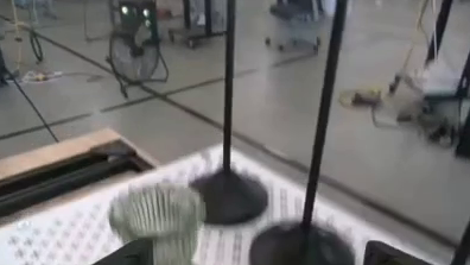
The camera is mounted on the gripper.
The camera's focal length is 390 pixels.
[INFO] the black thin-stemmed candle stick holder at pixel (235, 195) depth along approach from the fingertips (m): 0.18
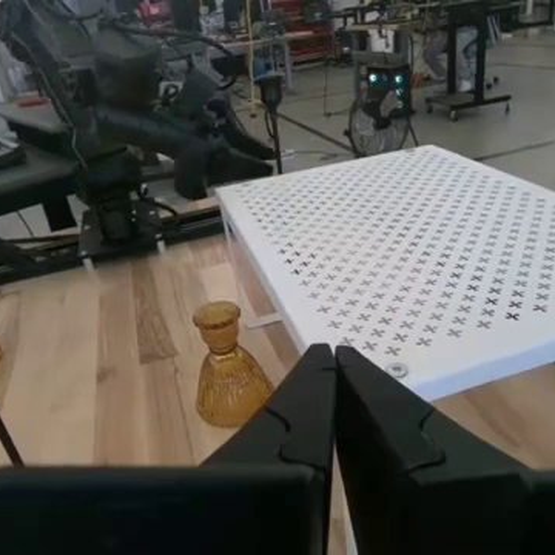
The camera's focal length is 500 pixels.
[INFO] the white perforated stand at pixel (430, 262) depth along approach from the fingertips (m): 0.18
